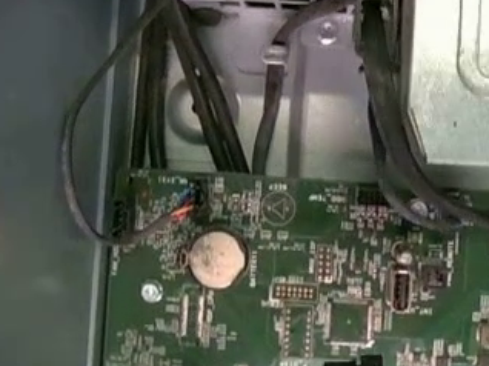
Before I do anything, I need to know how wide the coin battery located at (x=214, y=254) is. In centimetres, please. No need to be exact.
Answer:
2
